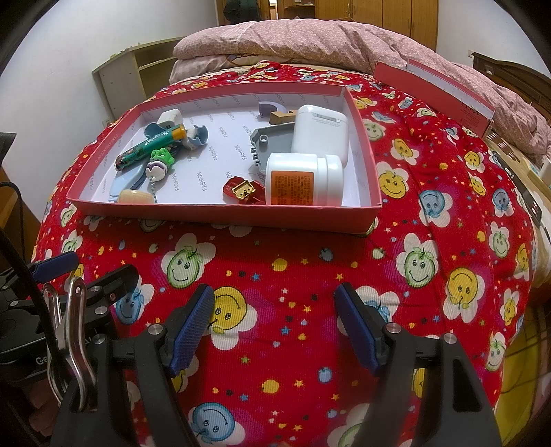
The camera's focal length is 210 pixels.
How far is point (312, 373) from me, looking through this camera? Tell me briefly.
Roughly 96 mm.

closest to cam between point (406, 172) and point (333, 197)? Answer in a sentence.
I'd say point (333, 197).

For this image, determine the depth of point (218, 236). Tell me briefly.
Estimated at 142 mm.

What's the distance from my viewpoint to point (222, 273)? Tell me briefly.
Roughly 128 mm.

